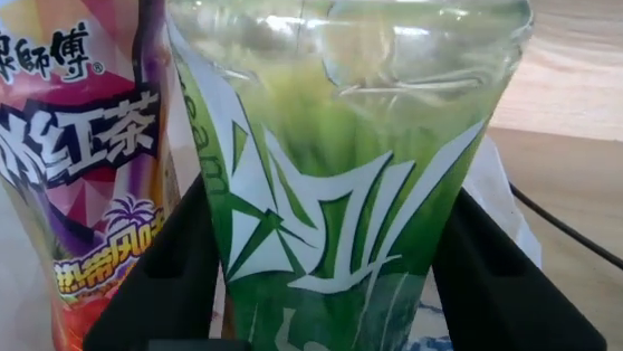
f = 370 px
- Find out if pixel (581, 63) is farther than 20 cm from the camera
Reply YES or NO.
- YES
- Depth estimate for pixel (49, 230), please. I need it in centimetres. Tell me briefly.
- In camera coordinates, pixel (49, 230) has a depth of 10.9 cm.
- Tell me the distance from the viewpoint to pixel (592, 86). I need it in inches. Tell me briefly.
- Pixel (592, 86) is at a depth of 16.2 in.
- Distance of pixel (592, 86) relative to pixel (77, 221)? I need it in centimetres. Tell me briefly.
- The distance from pixel (77, 221) to pixel (592, 86) is 49.1 cm.
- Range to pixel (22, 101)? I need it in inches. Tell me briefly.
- The depth of pixel (22, 101) is 3.3 in.
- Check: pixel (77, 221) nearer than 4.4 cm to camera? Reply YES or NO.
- NO
